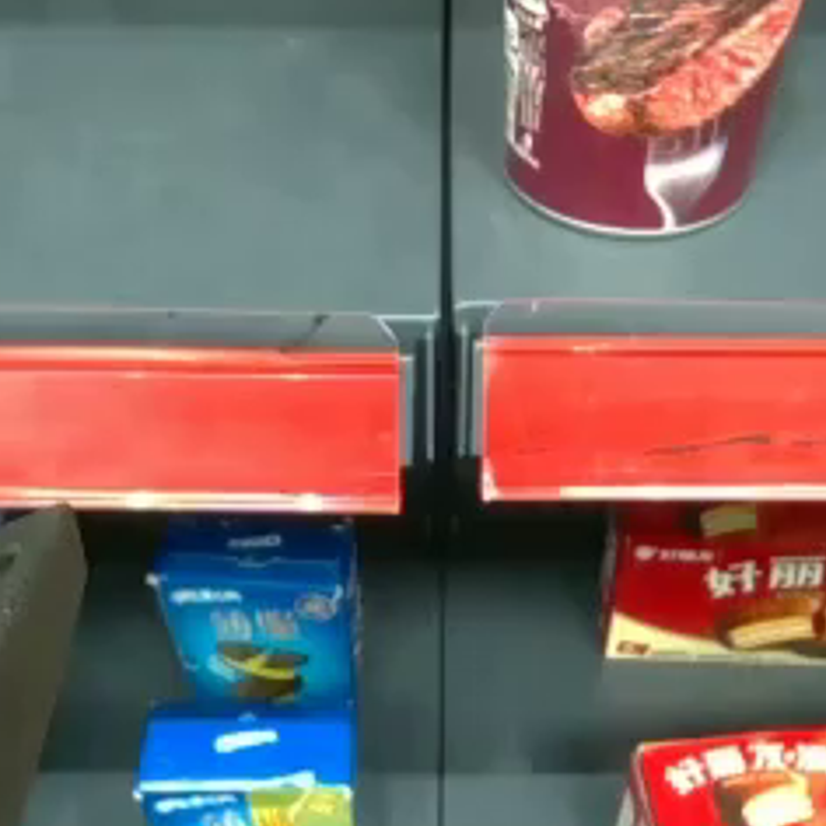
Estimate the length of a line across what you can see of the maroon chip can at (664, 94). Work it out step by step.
Actual size: about 6.2 cm
Edge pixels: (509, 94), (768, 94)
Apparent size = 768 - 509 = 259 px
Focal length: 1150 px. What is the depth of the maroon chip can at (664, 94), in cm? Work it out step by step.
Distance = focal length * actual size / apparent size = 1150 * 6.2 / 259 = 27.5 cm
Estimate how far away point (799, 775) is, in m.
0.534
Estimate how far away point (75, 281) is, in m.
0.288
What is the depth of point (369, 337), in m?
0.278
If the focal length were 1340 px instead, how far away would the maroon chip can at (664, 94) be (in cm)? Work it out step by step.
Distance = focal length * actual size / apparent size = 1340 * 6.2 / 259 = 32.1 cm
